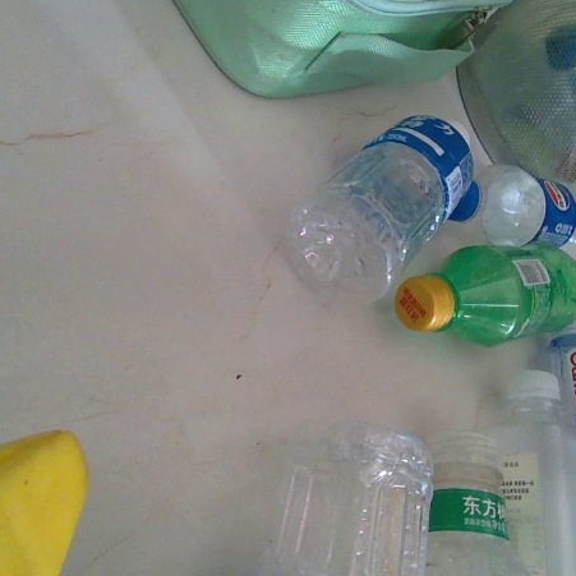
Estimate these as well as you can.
To measure how far the green bottle at (494, 295) is from the gripper, holding the tape's zero end at the green bottle at (494, 295), which way would the tape run as seen from the camera, right or left?
left

If this photo were flipped top-to-bottom, would the green bottle at (494, 295) be to the left or right of the blue-capped bottle at (367, 221)?
right

